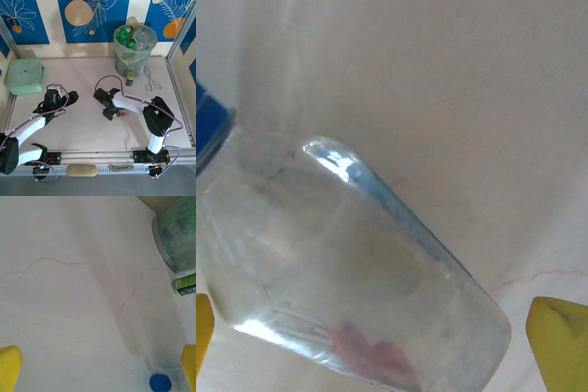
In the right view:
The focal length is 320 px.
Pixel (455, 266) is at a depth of 7.0 in.
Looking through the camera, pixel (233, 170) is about 4.1 in away.
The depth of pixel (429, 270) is 6.3 in.
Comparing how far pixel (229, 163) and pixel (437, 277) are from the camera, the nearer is pixel (229, 163).
